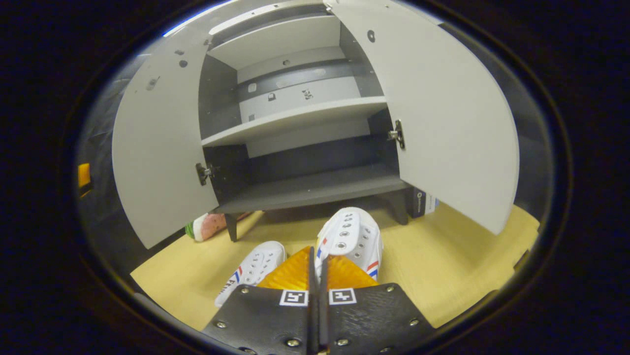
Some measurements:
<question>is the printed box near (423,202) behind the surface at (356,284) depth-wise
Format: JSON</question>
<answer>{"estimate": true}</answer>
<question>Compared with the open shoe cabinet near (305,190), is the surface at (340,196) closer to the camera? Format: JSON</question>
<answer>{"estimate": true}</answer>
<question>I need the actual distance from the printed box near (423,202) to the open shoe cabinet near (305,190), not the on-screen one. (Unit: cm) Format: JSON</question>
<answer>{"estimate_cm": 30.6}</answer>
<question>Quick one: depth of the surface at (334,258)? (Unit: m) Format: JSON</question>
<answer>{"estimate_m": 0.121}</answer>
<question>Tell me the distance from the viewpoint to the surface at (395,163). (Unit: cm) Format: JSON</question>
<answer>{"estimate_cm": 34.3}</answer>
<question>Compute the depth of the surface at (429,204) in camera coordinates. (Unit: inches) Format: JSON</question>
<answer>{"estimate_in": 13.4}</answer>
